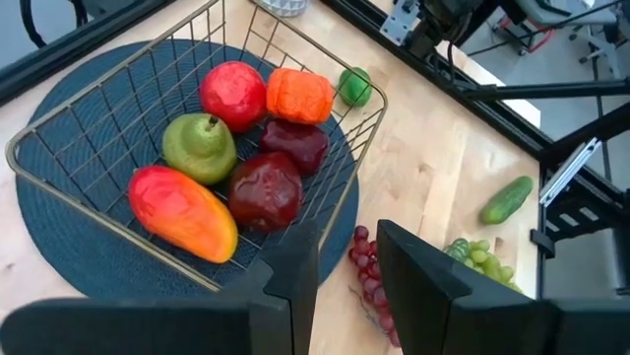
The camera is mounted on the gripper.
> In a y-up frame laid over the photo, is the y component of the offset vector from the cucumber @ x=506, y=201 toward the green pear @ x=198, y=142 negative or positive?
positive
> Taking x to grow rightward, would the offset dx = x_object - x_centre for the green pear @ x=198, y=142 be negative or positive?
negative
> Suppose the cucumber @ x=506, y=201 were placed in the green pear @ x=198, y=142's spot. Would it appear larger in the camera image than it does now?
yes
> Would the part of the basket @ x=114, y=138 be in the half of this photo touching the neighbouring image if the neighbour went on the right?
no
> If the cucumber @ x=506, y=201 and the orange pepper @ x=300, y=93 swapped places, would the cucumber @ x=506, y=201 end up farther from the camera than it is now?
no
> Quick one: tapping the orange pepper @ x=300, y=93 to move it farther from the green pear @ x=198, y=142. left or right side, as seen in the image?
left
